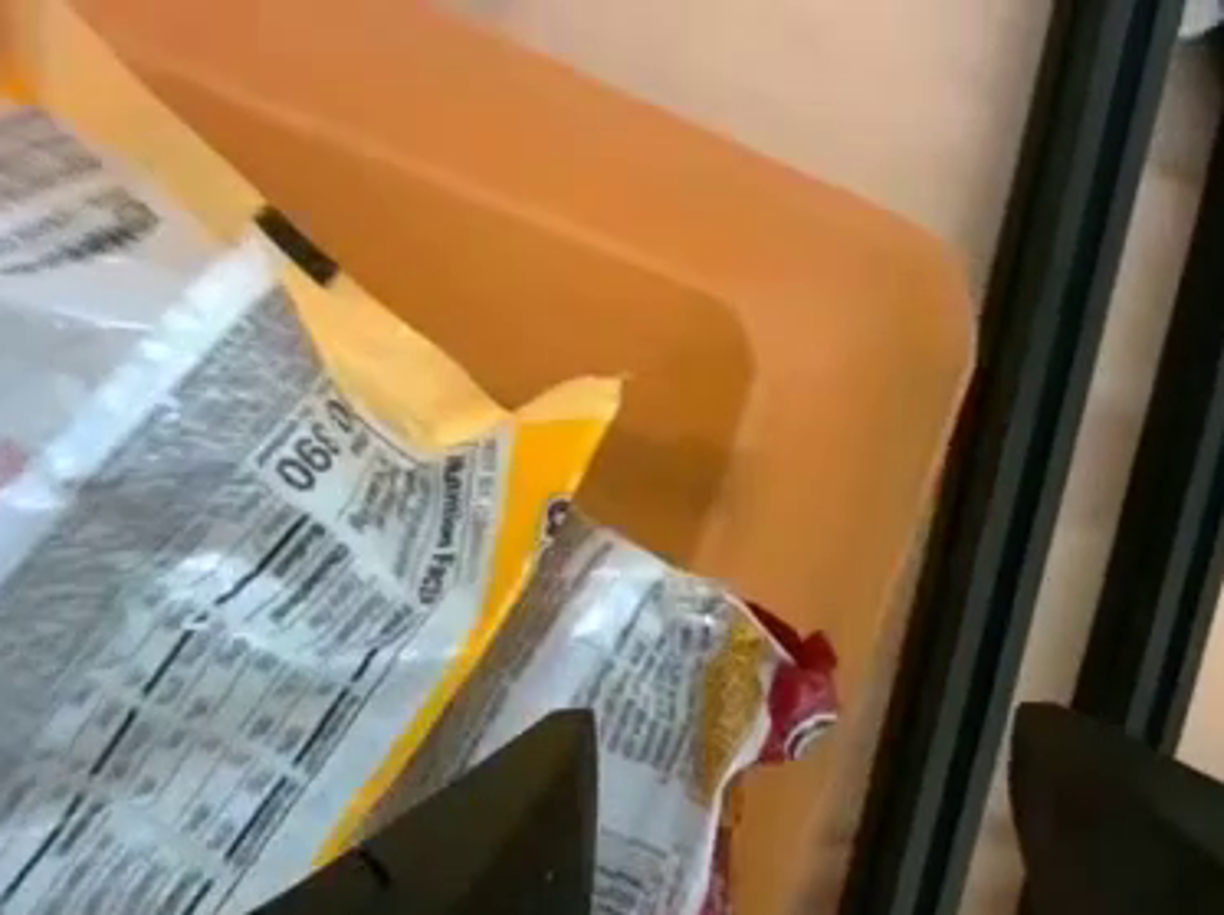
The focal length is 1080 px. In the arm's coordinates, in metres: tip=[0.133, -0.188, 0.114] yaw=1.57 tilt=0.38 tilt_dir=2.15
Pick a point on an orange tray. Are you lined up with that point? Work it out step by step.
Orange tray: at (667, 280)
Going straight down, the gripper lands at: (670, 644)
Offset right in the picture ≈ 0.017 m
Offset up in the picture ≈ 0.063 m
Picture right, in the arm's axes = (cos(yaw), sin(yaw)) = (cos(1.57), sin(1.57)) = (0.001, 1.000)
Picture up, in the arm's axes = (-sin(yaw), cos(yaw)) = (-1.000, 0.001)
Move = offset right × picture right + offset up × picture up = 0.017 × (0.001, 1.000) + 0.063 × (-1.000, 0.001) = (-0.063, 0.017) m
Target = tip + move = (0.133, -0.188) + (-0.063, 0.017) = (0.070, -0.171) m
Length of the move = √((-0.063)² + 0.017²) = 0.065 m
Lined up (within 0.02 m)? 0.065 ≥ 0.02, so no
